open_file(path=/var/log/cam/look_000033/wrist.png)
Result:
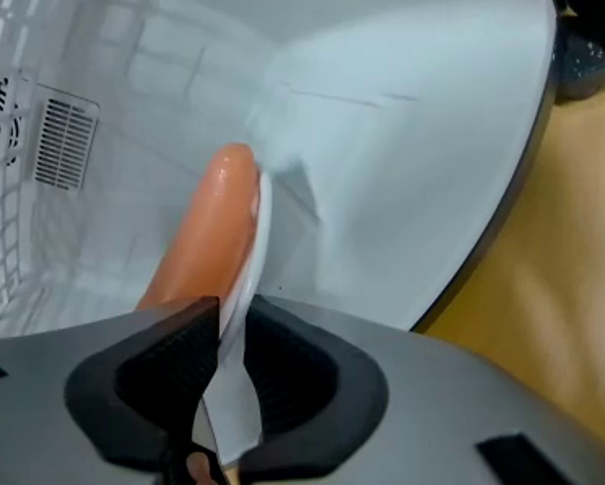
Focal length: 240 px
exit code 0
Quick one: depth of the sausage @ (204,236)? Close to 4.2 inches.
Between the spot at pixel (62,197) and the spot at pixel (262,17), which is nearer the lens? Looks like the spot at pixel (262,17).
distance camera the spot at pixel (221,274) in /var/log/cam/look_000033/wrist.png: I'd estimate 4.4 inches.
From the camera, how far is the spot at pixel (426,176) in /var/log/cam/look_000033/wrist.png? That's 3.5 inches.
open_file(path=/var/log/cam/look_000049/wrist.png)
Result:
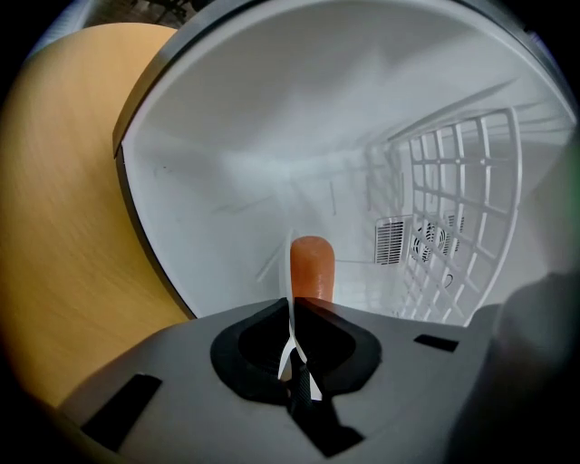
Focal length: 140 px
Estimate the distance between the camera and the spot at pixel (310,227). I'd say 9.5 inches.
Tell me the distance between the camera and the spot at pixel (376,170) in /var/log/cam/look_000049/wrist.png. 7.1 inches or so.
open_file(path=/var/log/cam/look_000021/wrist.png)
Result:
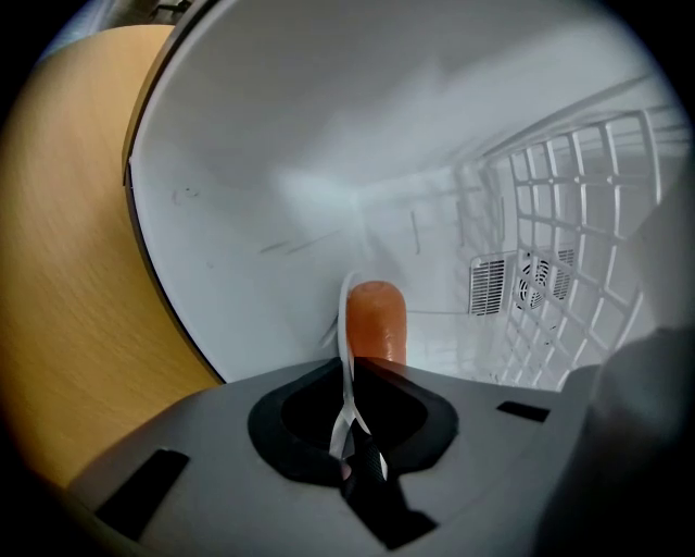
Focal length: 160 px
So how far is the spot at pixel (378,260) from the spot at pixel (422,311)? Close to 4.1 inches.
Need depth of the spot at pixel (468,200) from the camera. Roughly 6.3 inches from the viewpoint.
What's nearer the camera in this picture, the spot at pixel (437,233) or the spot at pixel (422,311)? Should be the spot at pixel (437,233).
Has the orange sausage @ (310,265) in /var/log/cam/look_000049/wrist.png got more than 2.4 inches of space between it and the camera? Yes.
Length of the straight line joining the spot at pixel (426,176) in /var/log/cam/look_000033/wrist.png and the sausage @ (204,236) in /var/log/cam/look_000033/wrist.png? That's roughly 3.7 inches.
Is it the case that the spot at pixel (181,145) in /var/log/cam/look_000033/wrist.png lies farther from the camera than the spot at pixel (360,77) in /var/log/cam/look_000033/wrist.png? Yes.
